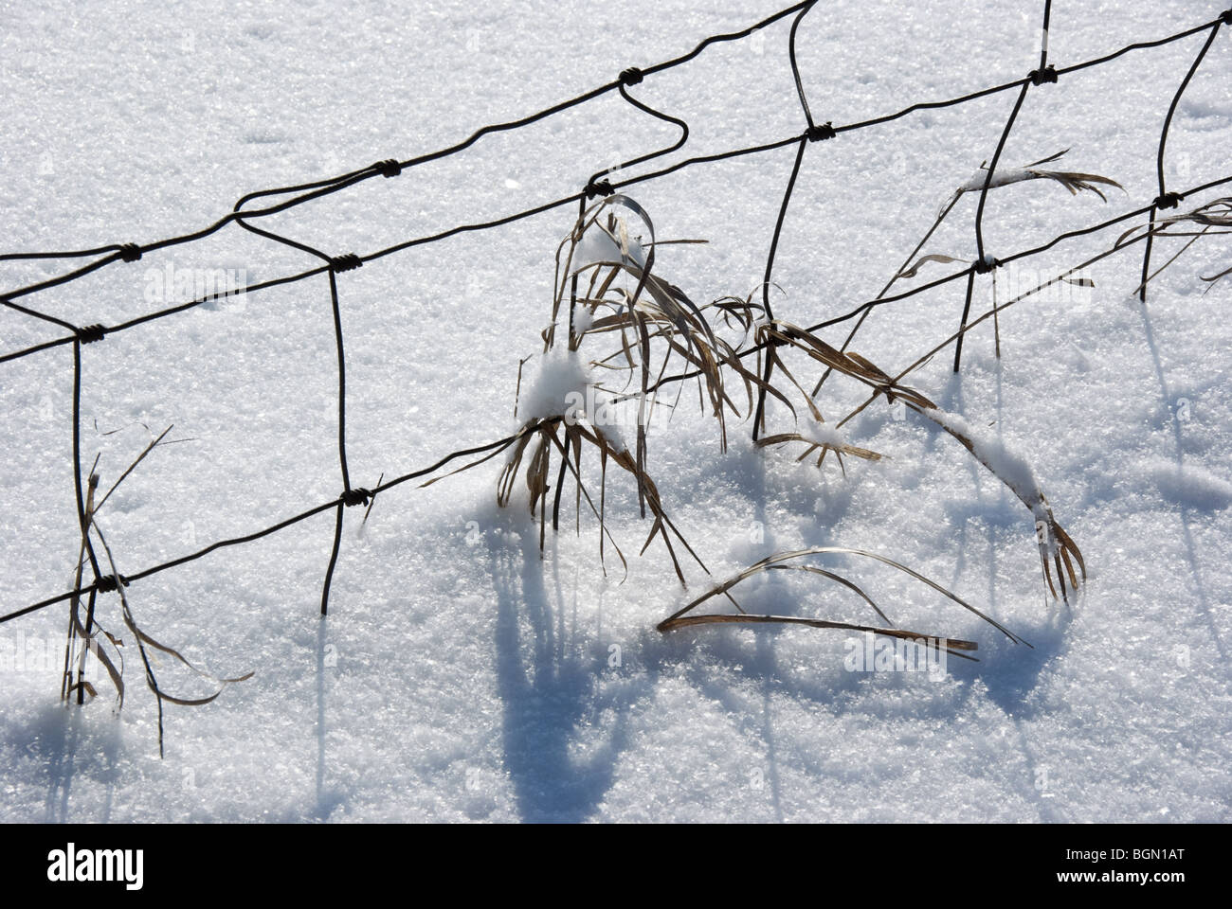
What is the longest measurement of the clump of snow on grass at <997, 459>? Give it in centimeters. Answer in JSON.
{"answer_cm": 9.5}

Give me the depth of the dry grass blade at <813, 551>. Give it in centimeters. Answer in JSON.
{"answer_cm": 85.8}

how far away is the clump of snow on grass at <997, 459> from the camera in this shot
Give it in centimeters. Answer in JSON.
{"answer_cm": 89.9}

